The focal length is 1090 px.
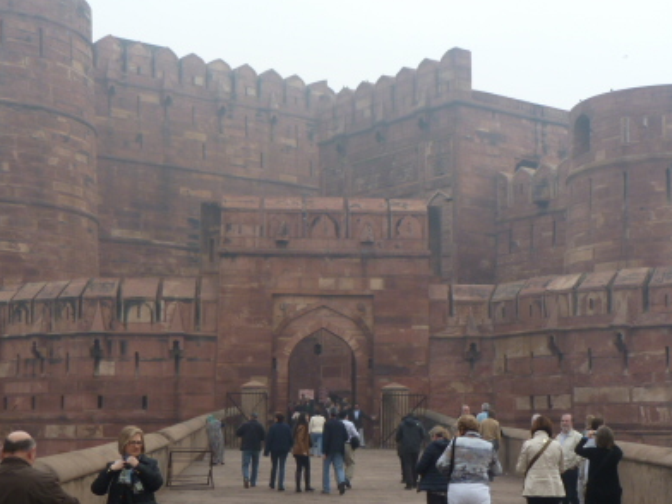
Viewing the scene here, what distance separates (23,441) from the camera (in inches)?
172

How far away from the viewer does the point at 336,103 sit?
36600 mm

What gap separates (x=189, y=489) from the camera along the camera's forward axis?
1352cm

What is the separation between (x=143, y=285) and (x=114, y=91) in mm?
11275

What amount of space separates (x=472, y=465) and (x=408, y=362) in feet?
51.6

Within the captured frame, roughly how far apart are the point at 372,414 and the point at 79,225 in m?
10.4

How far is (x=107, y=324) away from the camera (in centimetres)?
2269

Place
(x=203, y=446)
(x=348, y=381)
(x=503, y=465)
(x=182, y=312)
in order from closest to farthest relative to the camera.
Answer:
(x=503, y=465) → (x=203, y=446) → (x=182, y=312) → (x=348, y=381)

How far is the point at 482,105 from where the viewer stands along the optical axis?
32.5m

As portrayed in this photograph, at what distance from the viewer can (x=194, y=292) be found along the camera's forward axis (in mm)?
23114

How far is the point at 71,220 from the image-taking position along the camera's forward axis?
28.3 m

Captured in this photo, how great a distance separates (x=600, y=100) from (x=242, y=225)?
9.36 metres

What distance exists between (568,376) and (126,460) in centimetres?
1687

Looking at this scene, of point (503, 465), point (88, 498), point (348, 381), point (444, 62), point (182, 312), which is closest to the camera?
point (88, 498)

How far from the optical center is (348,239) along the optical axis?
23.5m

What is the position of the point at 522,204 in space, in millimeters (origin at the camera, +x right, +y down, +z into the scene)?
(5285, -1336, 31025)

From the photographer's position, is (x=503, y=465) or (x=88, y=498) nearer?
(x=88, y=498)

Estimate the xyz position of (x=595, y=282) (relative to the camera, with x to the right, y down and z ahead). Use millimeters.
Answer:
(5142, 595, 21562)

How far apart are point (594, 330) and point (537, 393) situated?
184 cm

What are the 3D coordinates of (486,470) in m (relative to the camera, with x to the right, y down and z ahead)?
(1.02, 1.48, 7.35)

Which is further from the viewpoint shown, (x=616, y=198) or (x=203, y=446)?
(x=616, y=198)

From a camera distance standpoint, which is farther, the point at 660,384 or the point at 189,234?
the point at 189,234

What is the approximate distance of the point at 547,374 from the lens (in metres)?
22.0
